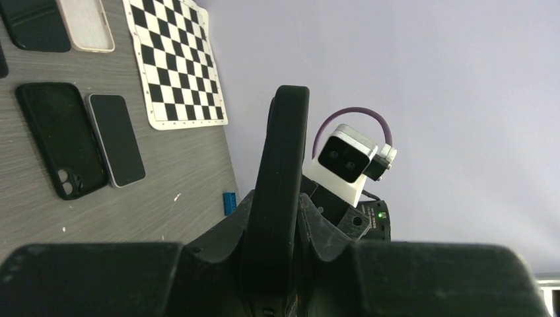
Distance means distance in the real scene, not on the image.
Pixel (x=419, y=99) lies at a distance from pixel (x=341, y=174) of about 574 millimeters.
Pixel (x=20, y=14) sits 344 millimeters from the camera.
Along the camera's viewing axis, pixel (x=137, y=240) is 471 millimeters out.
